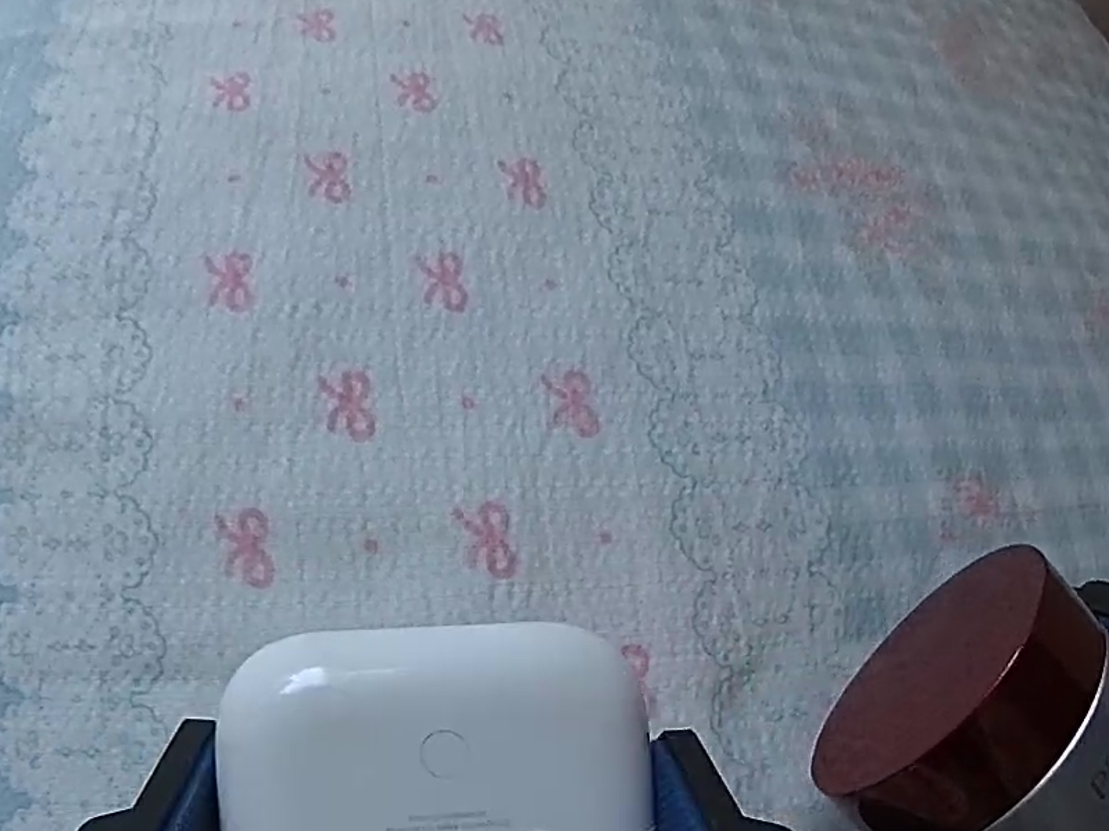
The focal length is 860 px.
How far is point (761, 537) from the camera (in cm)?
18.0
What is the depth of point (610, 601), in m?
0.172
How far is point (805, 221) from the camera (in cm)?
21.0
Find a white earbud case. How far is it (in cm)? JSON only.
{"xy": [436, 783], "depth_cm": 10.2}
